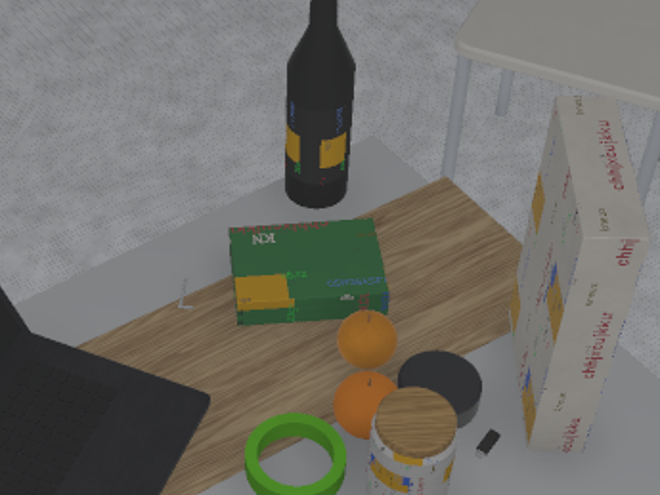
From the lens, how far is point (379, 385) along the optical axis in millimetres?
1255

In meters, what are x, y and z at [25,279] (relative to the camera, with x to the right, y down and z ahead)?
(-0.640, 0.068, 2.597)

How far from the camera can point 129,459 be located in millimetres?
1237

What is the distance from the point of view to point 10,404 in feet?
4.18

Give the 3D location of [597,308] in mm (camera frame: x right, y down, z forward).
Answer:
(232, 54, 1132)

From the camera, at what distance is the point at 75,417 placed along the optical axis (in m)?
1.27

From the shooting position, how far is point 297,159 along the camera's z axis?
1.47 m

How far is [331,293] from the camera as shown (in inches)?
53.90

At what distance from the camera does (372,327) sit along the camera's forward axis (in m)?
1.31

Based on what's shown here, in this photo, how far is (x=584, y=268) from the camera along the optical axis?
3.593 ft

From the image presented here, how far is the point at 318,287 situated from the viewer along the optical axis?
137.4 centimetres
